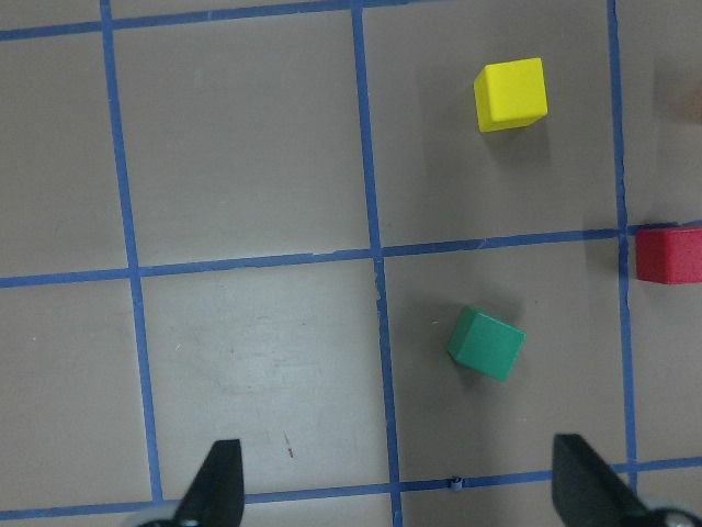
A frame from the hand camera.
What distance along the pointing axis separates the jaws from the red block seen at 669,253?
[1] 0.141 metres [2] 0.297 metres
[2]
Align with the red block seen at 669,253: left or right?
[1] left [2] right
[2]
